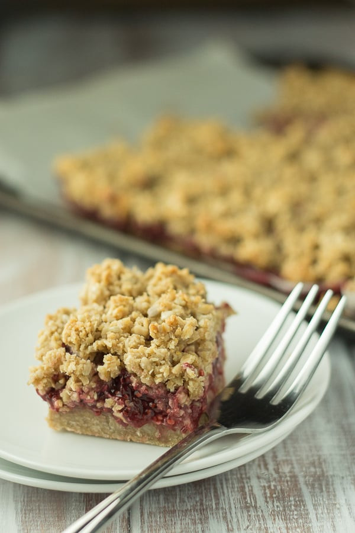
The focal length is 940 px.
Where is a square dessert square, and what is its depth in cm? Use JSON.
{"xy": [132, 355], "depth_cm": 29.2}
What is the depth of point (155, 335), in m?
0.30
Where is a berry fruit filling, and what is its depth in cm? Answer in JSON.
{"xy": [145, 399], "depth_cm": 29.9}
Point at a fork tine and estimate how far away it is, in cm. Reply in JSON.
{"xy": [296, 352], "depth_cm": 31.6}
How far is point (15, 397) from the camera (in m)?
0.32
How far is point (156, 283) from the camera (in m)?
0.32
